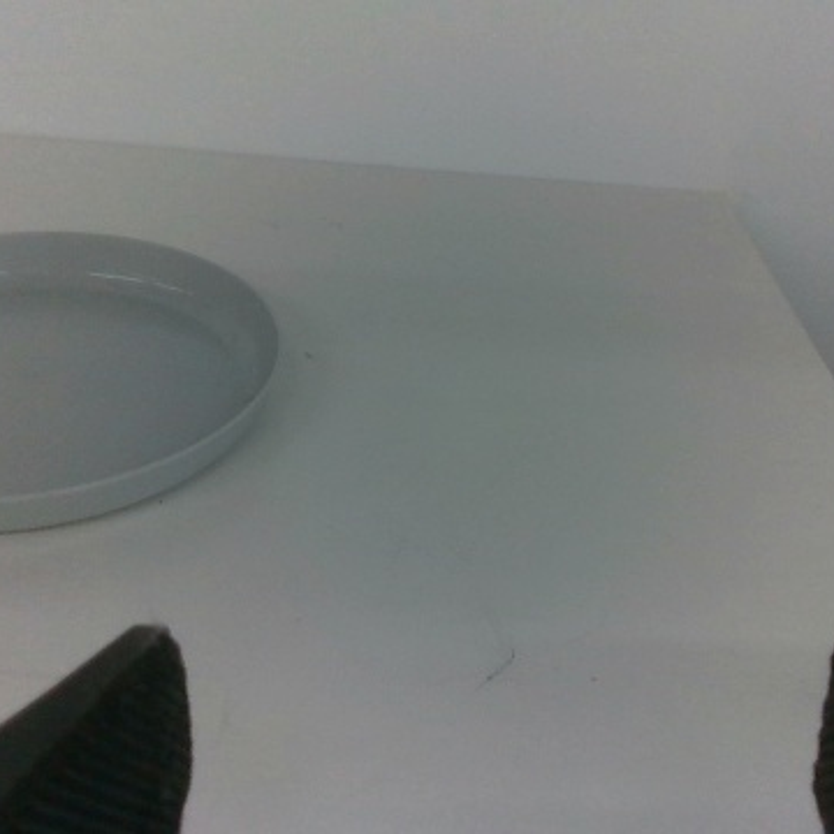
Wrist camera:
Is the grey bowl located at x=8, y=381 beyond where the jaws end up after a 11 centimeters advance along their pointing direction? Yes or no?
=> yes
Tell me whether the grey bowl located at x=8, y=381 is left or right of the end effector.
=> left
